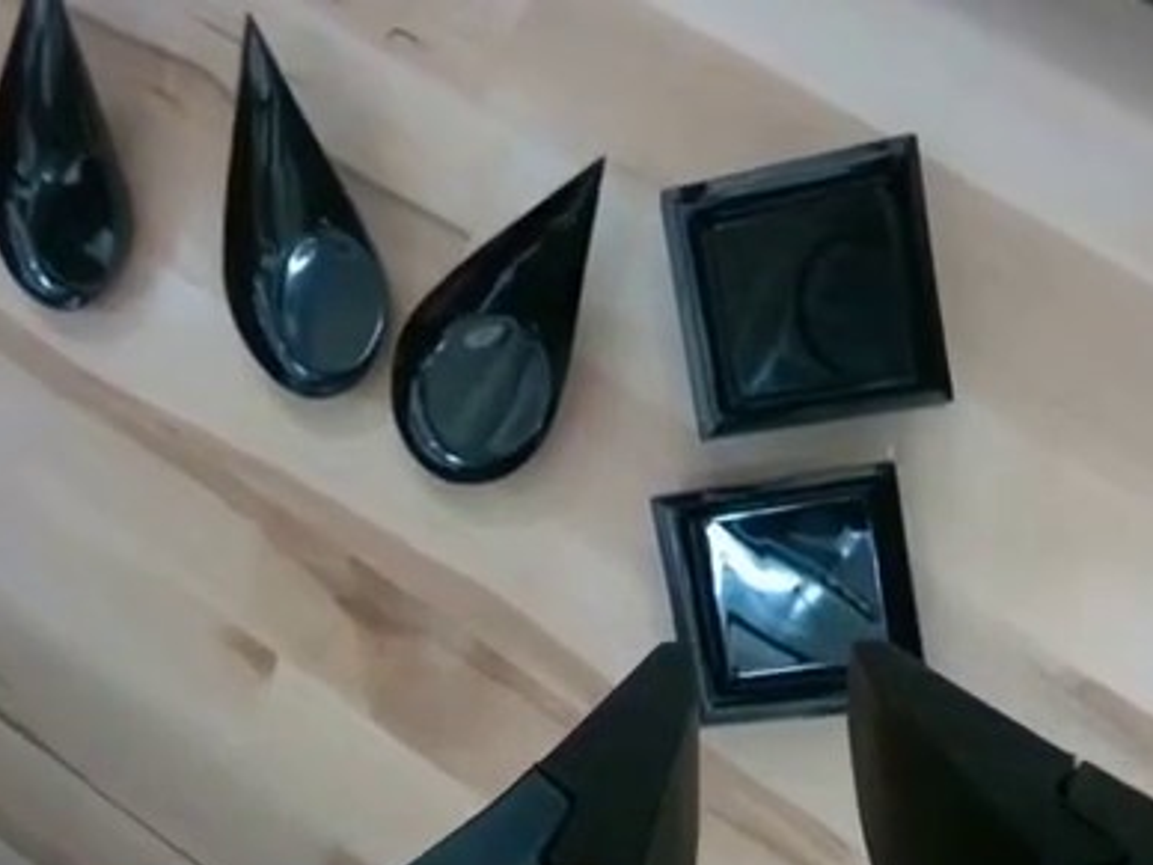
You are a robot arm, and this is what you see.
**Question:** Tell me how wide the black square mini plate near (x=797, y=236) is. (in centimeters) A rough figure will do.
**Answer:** 6

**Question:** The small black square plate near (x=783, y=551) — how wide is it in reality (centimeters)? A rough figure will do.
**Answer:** 6

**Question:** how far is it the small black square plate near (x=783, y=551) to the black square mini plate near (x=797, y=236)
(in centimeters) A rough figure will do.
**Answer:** 8

